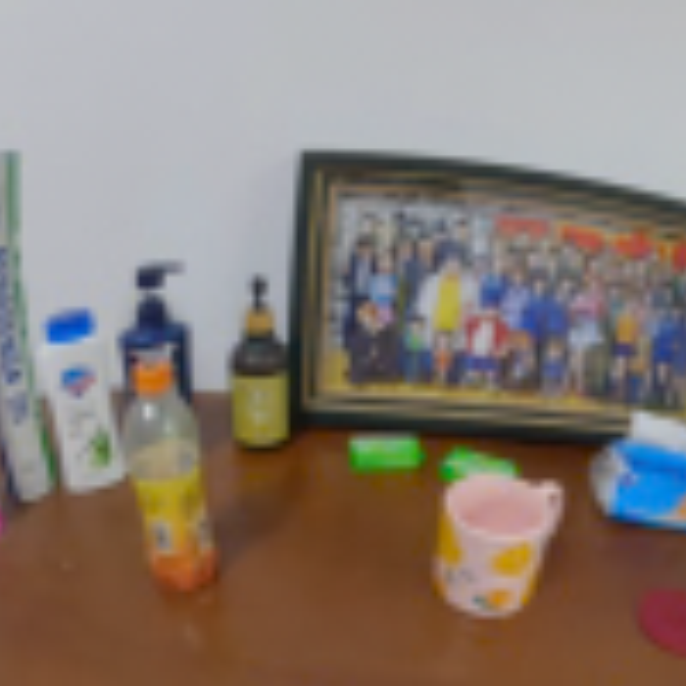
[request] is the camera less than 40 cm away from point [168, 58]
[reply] No.
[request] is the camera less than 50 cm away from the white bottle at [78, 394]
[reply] No.
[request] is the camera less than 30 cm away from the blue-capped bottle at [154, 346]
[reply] No.
